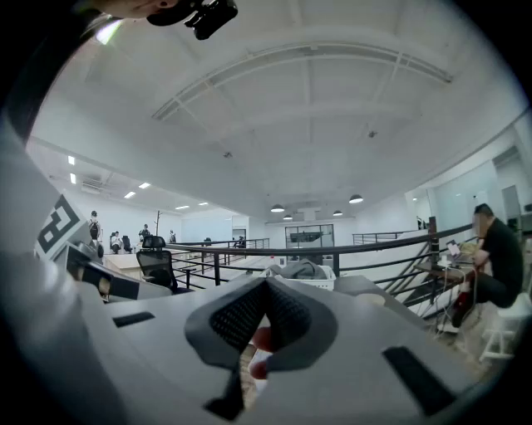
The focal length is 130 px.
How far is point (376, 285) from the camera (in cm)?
65.8
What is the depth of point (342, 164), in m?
3.752
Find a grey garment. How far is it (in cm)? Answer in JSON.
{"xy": [303, 269], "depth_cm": 62.4}
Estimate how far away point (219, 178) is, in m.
3.597
